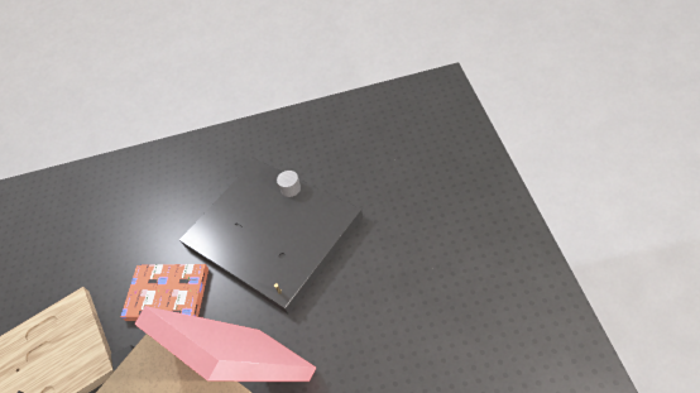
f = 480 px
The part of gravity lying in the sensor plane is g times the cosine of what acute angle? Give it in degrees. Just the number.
52

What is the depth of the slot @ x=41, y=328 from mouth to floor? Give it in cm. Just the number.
0.4

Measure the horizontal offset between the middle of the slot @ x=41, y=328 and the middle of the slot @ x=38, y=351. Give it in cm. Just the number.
3.7

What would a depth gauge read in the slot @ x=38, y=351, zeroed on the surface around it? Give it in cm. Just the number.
0.3

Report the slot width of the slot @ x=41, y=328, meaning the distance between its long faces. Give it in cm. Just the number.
2.2

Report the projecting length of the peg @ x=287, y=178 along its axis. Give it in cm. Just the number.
2.5

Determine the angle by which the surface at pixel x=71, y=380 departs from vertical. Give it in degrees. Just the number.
90

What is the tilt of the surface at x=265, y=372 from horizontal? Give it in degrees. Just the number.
90

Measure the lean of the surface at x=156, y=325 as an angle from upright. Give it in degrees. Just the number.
72

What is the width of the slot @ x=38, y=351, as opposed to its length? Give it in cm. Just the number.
1.8

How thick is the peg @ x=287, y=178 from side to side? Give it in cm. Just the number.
3.2

